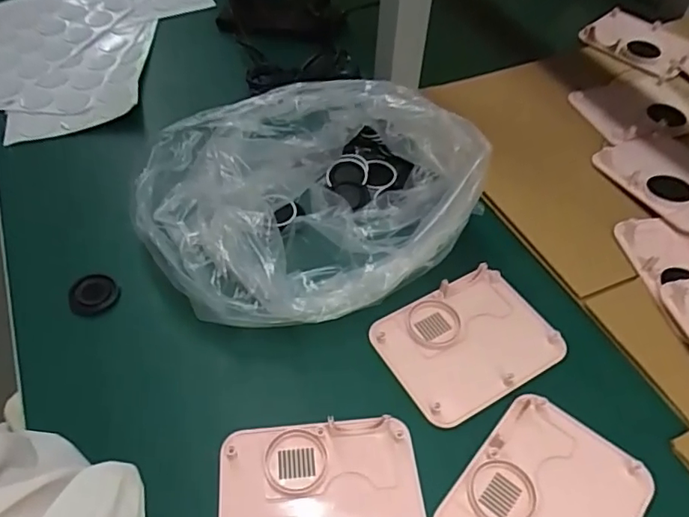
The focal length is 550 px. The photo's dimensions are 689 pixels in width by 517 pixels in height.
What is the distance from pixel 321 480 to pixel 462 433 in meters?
0.100

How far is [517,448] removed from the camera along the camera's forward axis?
0.368 meters

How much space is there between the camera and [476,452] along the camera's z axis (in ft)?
1.207

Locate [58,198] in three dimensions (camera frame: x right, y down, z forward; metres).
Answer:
(-0.331, -0.070, 0.634)

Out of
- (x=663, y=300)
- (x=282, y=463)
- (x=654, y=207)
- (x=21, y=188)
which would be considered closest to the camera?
(x=282, y=463)

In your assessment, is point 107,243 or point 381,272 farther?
point 107,243

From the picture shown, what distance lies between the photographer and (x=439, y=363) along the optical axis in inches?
16.17

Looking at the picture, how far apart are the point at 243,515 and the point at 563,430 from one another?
219 mm

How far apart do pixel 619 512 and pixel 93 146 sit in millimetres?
585

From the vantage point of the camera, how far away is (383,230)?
475mm

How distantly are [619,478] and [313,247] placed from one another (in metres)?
0.269

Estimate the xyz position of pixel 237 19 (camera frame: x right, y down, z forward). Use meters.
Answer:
(-0.142, -0.313, 0.732)

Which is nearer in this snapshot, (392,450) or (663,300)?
(392,450)

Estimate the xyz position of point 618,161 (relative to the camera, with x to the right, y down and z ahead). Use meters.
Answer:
(0.267, -0.094, 0.551)

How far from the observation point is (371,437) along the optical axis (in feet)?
1.224

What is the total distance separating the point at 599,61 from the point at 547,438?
0.504 meters

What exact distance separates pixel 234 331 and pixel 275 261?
0.217 ft

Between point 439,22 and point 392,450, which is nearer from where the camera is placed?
point 392,450

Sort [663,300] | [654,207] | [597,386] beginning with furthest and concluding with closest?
[654,207]
[663,300]
[597,386]

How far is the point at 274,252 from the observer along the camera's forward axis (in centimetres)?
42.0

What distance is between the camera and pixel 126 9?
2.511ft

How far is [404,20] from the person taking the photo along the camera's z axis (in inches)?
22.33

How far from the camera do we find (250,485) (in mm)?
349
